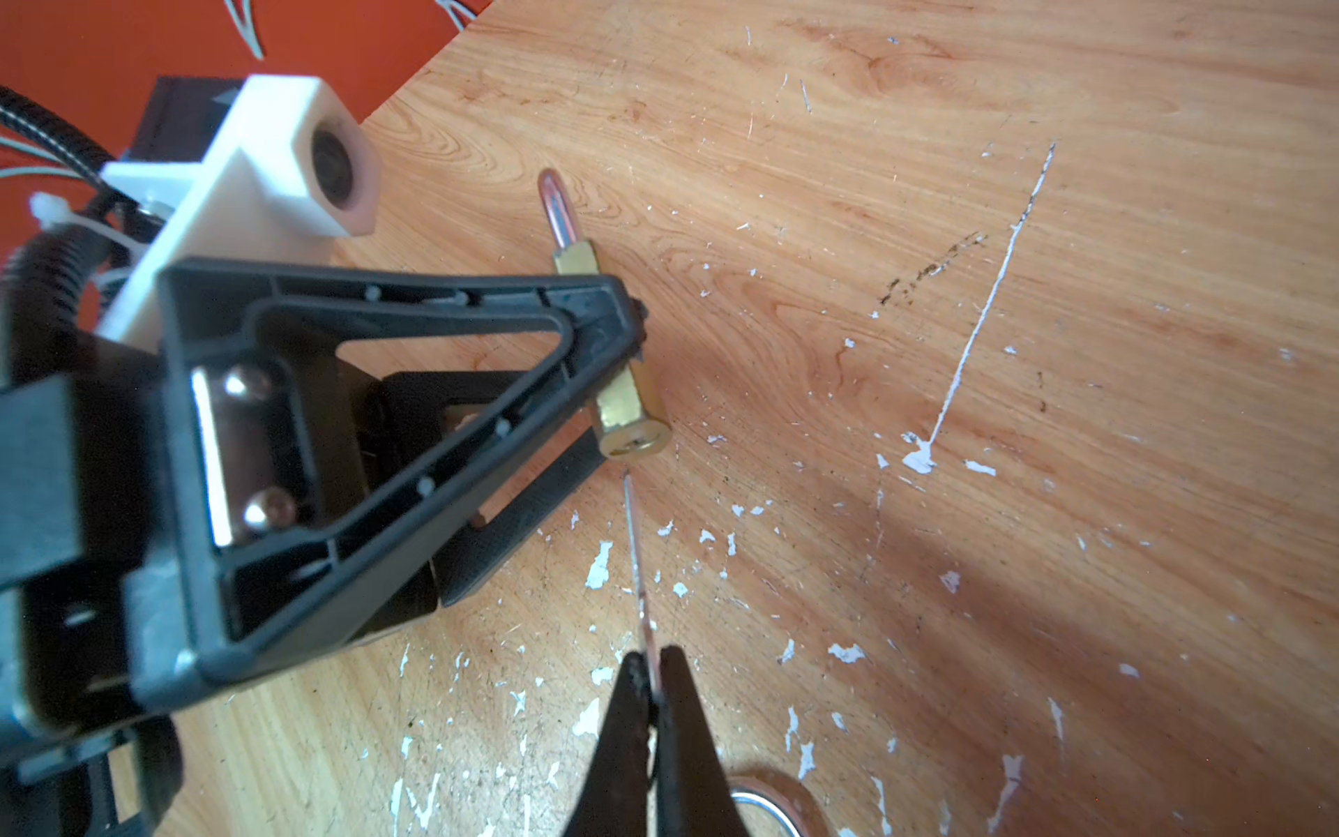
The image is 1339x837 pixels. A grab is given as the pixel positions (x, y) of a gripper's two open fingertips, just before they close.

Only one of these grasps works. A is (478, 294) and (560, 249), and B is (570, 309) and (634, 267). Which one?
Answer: B

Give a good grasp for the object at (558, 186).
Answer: [[555, 305], [645, 258]]

